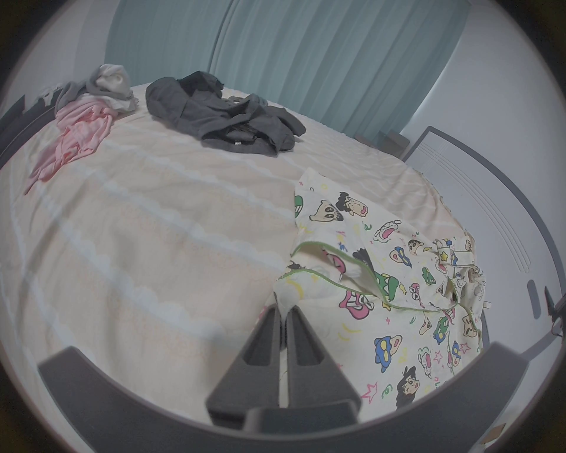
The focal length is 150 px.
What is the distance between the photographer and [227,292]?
0.381ft

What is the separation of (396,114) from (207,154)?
1666 mm

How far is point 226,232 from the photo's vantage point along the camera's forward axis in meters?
0.15

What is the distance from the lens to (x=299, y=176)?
27.5 cm

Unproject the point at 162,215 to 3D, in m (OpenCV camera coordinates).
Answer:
(-0.123, -0.011, 0.133)

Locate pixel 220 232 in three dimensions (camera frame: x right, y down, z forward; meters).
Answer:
(-0.061, 0.006, 0.148)

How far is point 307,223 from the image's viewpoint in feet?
0.56

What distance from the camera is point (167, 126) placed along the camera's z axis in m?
0.25

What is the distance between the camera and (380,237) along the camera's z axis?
0.803 feet

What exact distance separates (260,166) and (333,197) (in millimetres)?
140

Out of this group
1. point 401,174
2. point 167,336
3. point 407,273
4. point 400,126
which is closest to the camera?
point 167,336

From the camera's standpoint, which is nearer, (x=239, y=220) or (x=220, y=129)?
(x=239, y=220)

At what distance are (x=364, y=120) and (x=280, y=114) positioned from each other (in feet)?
4.13

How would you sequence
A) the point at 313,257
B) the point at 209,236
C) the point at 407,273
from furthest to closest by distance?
the point at 407,273 > the point at 313,257 > the point at 209,236

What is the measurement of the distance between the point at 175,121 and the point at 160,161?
0.502 feet

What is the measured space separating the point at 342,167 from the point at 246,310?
1.432 feet

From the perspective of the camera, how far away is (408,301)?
0.513 ft

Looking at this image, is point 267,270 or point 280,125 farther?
point 280,125

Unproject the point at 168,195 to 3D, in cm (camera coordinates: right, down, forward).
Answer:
(-13.0, -3.5, 15.0)

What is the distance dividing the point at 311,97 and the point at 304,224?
1.32 metres

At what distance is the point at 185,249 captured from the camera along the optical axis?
124mm

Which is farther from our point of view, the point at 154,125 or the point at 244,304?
the point at 154,125

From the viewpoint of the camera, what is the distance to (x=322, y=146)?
483 millimetres
